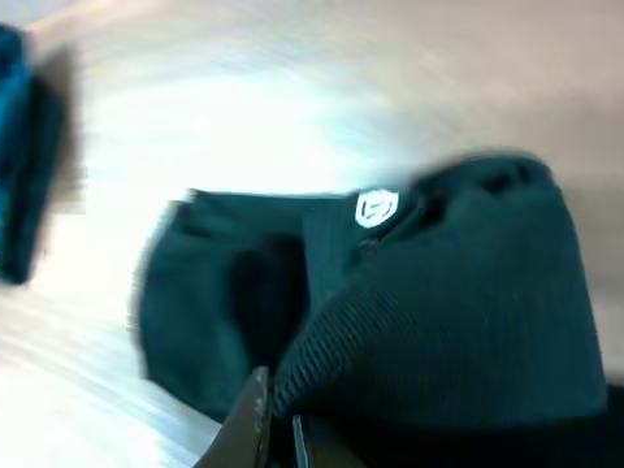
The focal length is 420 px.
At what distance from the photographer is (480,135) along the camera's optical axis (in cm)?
26.0

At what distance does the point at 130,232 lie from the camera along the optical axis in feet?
1.385

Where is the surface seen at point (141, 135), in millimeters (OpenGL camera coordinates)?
(-180, 103, -434)

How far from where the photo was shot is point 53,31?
0.570 metres

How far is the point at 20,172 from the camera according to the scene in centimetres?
48.5

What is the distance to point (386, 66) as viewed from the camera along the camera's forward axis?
0.298 metres

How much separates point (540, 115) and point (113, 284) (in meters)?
0.399

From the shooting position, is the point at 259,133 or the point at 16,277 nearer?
the point at 259,133

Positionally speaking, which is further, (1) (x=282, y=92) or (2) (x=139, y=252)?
(2) (x=139, y=252)

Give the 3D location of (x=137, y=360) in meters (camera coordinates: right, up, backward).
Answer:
(-0.167, -0.121, -0.392)

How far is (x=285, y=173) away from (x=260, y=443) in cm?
28.2

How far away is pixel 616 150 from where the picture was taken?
22.5 cm

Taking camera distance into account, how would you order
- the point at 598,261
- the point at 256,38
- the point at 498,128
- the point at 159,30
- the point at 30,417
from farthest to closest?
the point at 30,417 > the point at 159,30 > the point at 256,38 > the point at 498,128 > the point at 598,261

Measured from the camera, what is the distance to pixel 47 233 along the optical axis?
20.03 inches

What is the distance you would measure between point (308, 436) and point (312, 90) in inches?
11.83

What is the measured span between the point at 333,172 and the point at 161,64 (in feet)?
0.817

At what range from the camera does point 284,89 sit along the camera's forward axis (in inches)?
13.48
